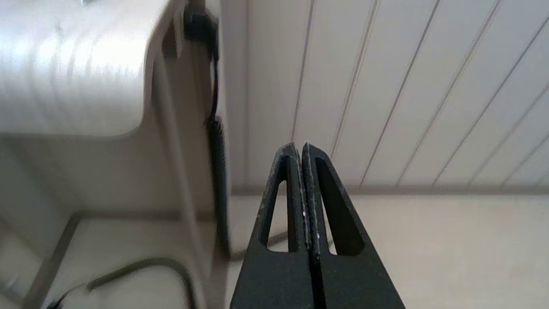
**At what distance from the camera does point [445, 104] appear? (Unit: inches) Roughly is fine.**
32 inches

**How far is point [505, 105] from me, looking through this camera? (Unit: inches) Roughly is fine.**
32 inches

**What distance separates point [129, 200] from the camera? (Unit: inches) Roughly is fine.**
38 inches

**distance camera point [25, 244]
(Unit: inches) Roughly is fine.**
33 inches

**How far away from the viewer does point [43, 294] sit? (Unit: inches) Roughly is fine.**
34 inches

